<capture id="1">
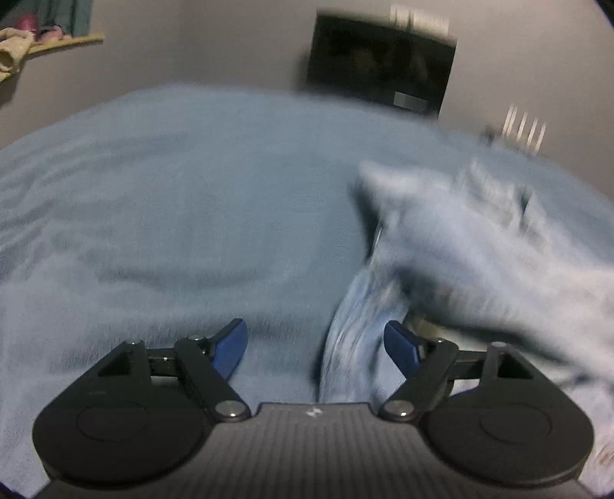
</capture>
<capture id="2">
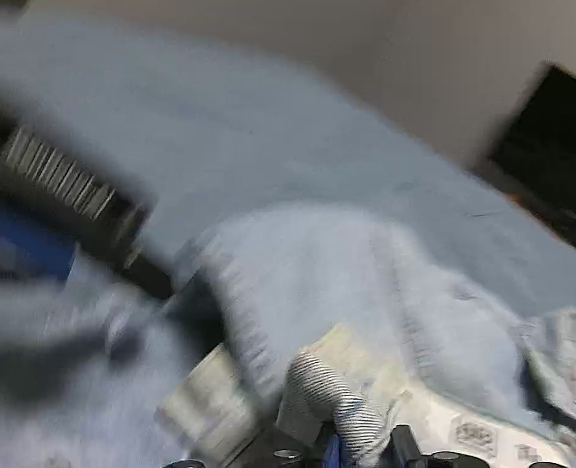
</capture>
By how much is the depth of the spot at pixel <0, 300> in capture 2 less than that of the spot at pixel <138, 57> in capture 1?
1.15 metres

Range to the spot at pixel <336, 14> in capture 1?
1.34 metres

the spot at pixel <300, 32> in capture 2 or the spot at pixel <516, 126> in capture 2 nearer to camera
The spot at pixel <516, 126> in capture 2

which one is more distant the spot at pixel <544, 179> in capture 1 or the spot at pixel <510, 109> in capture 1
The spot at pixel <510, 109> in capture 1

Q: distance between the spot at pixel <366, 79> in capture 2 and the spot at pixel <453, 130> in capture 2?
0.63 metres

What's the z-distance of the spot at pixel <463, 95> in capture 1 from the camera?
1.45 metres

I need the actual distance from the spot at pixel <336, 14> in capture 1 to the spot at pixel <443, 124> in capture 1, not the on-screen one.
1.01 metres

